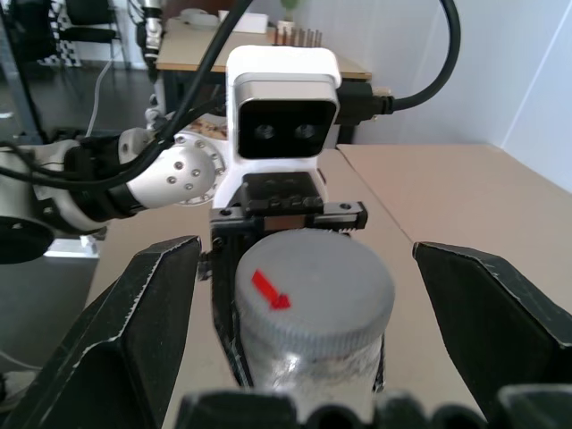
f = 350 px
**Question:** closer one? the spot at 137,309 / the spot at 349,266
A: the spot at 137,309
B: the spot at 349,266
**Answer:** A

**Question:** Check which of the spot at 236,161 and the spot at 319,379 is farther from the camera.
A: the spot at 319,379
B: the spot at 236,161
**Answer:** B

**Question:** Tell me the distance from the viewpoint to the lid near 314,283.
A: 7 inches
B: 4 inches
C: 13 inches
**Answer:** B

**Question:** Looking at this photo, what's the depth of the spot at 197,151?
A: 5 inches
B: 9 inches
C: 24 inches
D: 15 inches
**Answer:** B

